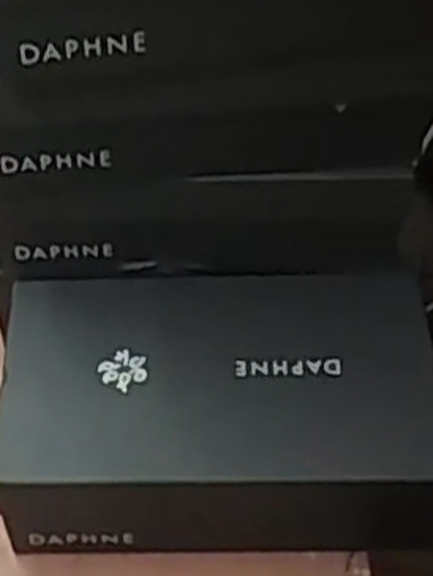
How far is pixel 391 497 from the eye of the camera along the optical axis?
0.661 meters

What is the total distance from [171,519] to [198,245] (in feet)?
0.647

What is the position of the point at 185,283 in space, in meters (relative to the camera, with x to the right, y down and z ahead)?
(-0.023, -0.003, 0.756)

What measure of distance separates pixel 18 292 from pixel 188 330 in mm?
135

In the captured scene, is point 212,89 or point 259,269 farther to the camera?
point 259,269

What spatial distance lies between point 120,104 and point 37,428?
8.42 inches

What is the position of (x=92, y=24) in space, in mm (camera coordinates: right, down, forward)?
(-70, -149, 583)

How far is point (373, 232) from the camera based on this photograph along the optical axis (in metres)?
0.741

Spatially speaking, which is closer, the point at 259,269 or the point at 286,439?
the point at 286,439

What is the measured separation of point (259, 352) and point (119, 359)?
0.318 feet

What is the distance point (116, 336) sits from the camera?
71.6 cm

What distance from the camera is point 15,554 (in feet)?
2.319

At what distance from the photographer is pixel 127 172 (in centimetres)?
68.7

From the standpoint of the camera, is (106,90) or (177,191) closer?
(106,90)

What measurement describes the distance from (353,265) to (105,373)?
200mm

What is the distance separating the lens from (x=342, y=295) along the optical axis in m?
0.755

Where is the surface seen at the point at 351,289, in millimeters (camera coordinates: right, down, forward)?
(97, 2, 758)

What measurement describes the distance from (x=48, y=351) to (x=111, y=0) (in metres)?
0.252

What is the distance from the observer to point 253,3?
602 millimetres

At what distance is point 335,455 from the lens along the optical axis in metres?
0.652

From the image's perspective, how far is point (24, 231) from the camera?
72.6 cm
